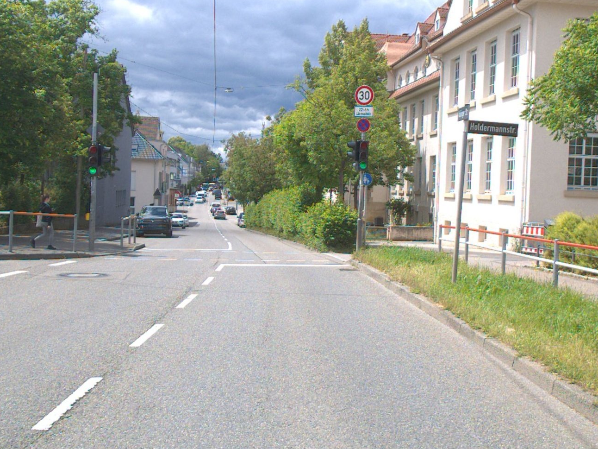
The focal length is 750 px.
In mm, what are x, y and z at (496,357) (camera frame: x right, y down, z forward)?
(2038, 1300, 7730)

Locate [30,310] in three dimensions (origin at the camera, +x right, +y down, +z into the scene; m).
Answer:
(-3.82, 1.16, 10.71)

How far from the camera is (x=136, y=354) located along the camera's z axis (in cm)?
774

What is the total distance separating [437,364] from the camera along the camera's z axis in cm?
733

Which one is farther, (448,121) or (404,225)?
(404,225)

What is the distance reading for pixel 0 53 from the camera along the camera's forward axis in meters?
23.9

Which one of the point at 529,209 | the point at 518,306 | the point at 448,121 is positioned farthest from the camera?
the point at 448,121

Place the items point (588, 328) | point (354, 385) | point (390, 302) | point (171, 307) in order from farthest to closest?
1. point (390, 302)
2. point (171, 307)
3. point (588, 328)
4. point (354, 385)

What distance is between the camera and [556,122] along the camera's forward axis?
15.7 meters

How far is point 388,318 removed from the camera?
405 inches

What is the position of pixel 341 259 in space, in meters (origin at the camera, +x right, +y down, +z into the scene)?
(1.24, 0.96, 21.45)

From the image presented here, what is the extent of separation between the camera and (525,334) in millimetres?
7748

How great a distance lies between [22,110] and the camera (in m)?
25.0

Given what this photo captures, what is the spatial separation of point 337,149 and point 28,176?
53.5ft

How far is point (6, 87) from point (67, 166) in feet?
63.6

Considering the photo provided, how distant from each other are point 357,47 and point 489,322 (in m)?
42.3

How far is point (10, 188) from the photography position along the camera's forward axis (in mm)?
33727

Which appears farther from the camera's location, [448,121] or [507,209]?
[448,121]

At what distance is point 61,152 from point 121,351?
112 ft

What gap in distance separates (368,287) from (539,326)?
6.41 metres

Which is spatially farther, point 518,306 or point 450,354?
point 518,306

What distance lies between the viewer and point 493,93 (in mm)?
32234

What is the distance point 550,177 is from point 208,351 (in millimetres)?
22552
